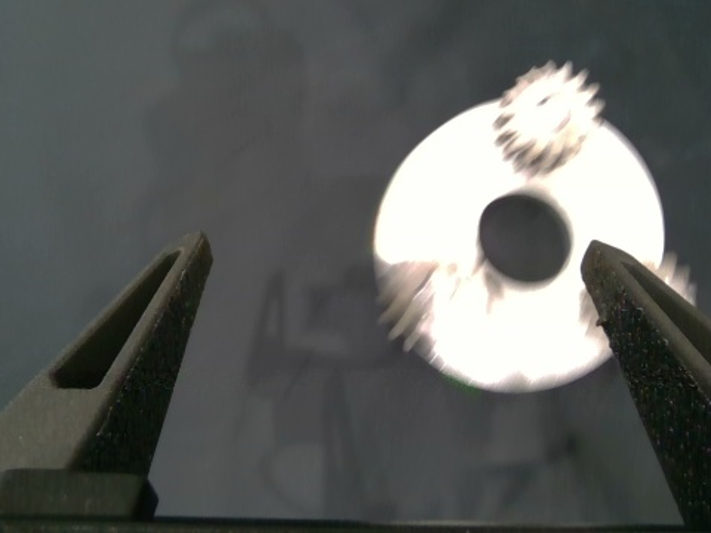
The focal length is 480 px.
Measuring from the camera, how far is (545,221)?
23.4 centimetres

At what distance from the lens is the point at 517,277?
233 mm

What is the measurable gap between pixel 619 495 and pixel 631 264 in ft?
0.60

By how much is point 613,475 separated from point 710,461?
0.19 m

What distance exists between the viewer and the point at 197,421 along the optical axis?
0.767ft

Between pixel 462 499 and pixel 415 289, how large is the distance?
0.352 feet

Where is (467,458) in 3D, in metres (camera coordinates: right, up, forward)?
(0.055, -0.095, 0.236)

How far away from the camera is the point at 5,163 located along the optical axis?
233 millimetres

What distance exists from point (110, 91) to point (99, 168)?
38 mm

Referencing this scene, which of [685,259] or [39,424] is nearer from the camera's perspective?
[39,424]

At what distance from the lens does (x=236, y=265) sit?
233 millimetres

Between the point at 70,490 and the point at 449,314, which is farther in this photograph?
the point at 449,314

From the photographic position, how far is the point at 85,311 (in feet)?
0.76

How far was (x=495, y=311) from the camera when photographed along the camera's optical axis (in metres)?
0.23

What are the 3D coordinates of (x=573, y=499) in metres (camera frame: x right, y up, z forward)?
(0.109, -0.116, 0.237)

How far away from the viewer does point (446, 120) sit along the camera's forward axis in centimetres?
23.5

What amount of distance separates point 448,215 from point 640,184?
9.7cm

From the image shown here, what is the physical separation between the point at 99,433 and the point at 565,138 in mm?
227

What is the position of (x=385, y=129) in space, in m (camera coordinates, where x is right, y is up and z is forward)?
(0.015, 0.067, 0.234)

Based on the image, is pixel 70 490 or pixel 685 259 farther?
pixel 685 259

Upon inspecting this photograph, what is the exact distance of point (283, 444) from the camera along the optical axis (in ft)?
0.77
